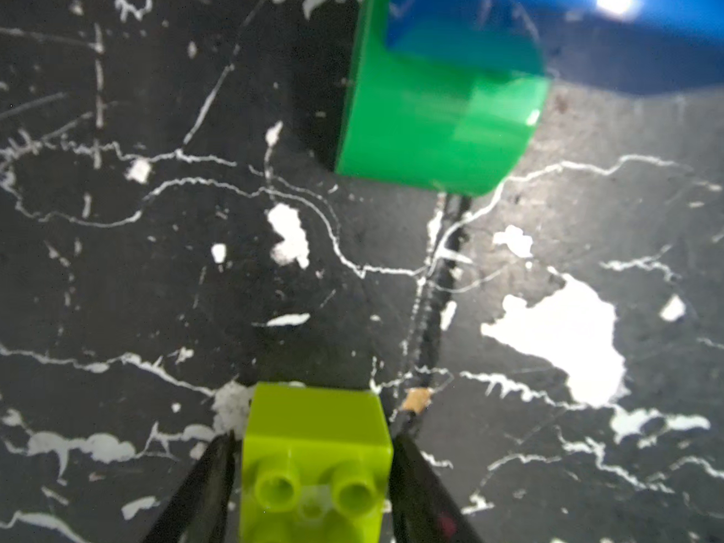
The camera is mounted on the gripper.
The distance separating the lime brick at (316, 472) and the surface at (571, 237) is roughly 77 mm.
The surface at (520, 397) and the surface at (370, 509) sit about 49 mm from each other.
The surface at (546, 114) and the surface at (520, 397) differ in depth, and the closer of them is the surface at (546, 114).
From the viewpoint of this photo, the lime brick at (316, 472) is 81 mm away.
